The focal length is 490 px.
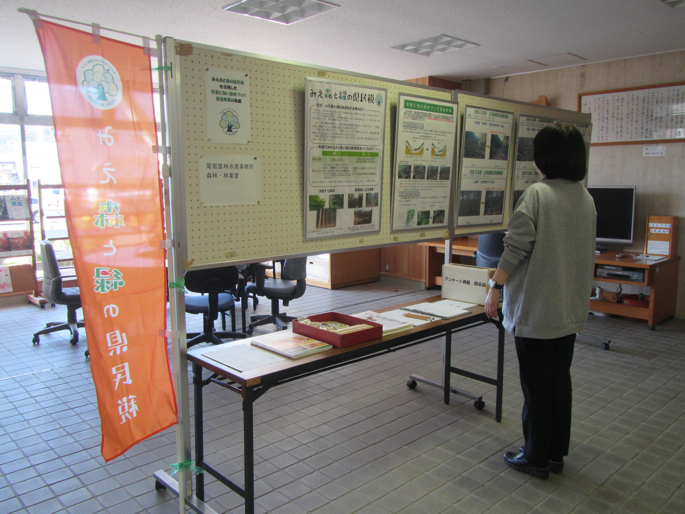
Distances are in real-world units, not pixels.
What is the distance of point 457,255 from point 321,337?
14.9ft

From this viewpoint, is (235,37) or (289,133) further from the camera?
(235,37)

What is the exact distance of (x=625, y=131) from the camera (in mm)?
5309

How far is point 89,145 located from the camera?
1674 mm

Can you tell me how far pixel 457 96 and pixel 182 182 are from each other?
5.70 feet

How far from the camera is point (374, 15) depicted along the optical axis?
3891 mm

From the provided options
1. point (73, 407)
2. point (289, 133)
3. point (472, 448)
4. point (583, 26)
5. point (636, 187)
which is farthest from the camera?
point (636, 187)

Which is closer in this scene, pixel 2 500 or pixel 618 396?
pixel 2 500

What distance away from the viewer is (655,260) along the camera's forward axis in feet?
15.6

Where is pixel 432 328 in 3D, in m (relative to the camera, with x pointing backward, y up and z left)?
(-2.38, -0.35, -0.44)

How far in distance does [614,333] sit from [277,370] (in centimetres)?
399

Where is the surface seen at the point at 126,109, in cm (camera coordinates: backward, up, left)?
(-175, 53, 77)

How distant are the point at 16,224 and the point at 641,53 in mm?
7219

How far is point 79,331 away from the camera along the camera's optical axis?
475cm

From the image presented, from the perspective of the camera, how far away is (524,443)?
2.63 m

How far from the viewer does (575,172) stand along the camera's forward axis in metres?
2.15

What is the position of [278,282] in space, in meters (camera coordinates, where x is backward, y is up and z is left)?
(-4.68, -0.24, 0.61)

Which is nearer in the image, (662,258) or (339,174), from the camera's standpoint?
(339,174)

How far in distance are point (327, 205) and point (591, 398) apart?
2.25 meters

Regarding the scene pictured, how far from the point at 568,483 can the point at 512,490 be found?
281 mm

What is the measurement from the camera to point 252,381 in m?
1.70

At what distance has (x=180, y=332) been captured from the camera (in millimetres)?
1909

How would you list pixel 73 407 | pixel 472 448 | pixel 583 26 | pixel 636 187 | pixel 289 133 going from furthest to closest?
pixel 636 187 > pixel 583 26 > pixel 73 407 > pixel 472 448 > pixel 289 133
